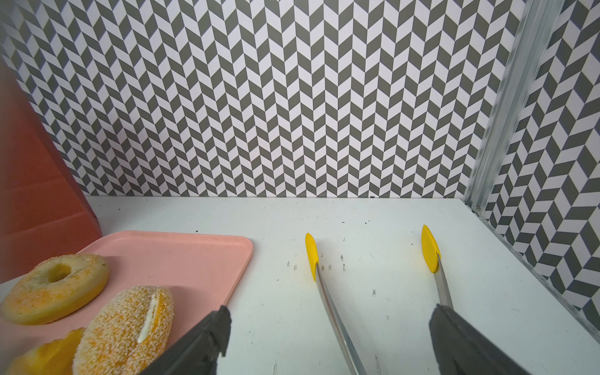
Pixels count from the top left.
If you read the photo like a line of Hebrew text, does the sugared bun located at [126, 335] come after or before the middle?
after

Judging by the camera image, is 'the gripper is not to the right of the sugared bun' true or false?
false

